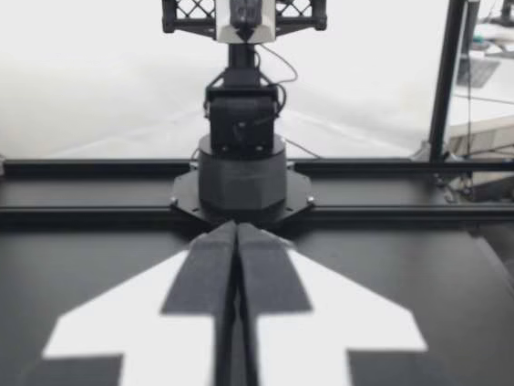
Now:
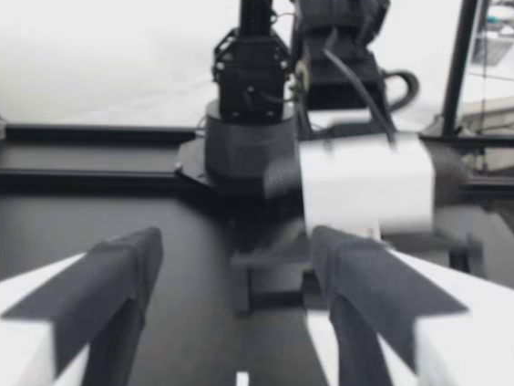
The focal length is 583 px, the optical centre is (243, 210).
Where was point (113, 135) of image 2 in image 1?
[109, 169]
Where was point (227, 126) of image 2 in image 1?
[218, 161]
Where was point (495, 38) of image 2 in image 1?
[480, 58]
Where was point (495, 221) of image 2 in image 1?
[480, 247]
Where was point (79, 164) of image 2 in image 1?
[77, 200]
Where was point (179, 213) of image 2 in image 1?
[174, 248]
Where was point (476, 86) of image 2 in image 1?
[461, 108]
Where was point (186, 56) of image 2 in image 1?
[178, 88]
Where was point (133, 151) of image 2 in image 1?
[129, 184]
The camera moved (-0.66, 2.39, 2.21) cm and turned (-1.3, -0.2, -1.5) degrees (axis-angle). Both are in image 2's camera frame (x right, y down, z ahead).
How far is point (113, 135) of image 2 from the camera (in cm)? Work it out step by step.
Same point in image 1: (109, 169)
Lens distortion: small
Corrected for the turn = (109, 169) rotated by (1.3, 0.2, 1.5) degrees = (112, 152)
Disparity in y = 152 - 135 = 17 px
Pixels from centre = 152 - 210 = -58 px
Depth = (focal length × move down - pixels from centre × move ahead) / disparity = (583 × 2.39 - (-58) × 2.21) / 17 = (1393.37 - (-128.18)) / 17 = 1521.55 / 17 = 89.5 cm
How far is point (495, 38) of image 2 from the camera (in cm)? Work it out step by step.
Same point in image 1: (480, 58)
Lens distortion: small
Corrected for the turn = (480, 58) rotated by (1.3, 0.2, 1.5) degrees = (488, 50)
Disparity in y = 50 - 38 = 12 px
Pixels from centre = 50 - 210 = -160 px
Depth = (focal length × move down - pixels from centre × move ahead) / disparity = (583 × 2.39 - (-160) × 2.21) / 12 = (1393.37 - (-353.6)) / 12 = 1746.97 / 12 = 145.6 cm
